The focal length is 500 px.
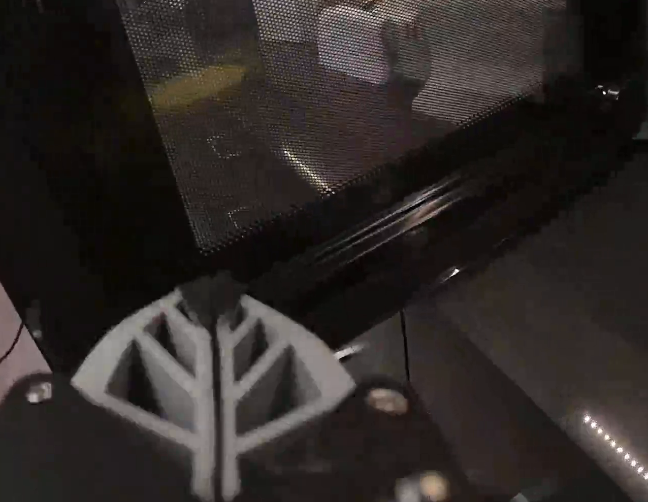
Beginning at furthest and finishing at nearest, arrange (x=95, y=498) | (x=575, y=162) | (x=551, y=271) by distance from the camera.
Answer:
(x=575, y=162) > (x=551, y=271) > (x=95, y=498)

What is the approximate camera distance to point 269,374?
0.303 feet

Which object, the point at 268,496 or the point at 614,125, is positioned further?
the point at 614,125

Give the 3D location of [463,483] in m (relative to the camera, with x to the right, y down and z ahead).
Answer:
(0.018, 0.030, 0.068)

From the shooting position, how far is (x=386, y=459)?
71 mm

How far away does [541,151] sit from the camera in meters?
0.325

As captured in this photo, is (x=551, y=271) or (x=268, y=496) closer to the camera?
(x=268, y=496)

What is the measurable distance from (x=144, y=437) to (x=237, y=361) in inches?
1.13

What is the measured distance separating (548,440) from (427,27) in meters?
0.211

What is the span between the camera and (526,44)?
301 mm

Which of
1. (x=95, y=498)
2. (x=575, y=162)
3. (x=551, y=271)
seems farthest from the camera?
(x=575, y=162)

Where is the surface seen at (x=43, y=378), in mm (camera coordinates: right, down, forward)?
(-46, 23, 77)

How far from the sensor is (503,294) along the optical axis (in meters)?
0.299

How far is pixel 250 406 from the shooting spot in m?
0.087

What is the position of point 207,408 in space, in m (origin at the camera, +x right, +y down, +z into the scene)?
(-0.018, 0.026, 0.081)

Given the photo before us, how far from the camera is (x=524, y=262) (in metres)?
0.316

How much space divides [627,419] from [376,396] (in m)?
0.194

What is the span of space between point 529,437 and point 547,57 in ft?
0.727

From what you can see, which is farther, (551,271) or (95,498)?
(551,271)

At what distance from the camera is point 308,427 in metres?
0.078

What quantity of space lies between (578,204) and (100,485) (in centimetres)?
35.4

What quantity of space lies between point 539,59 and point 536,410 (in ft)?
0.673

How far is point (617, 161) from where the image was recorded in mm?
370
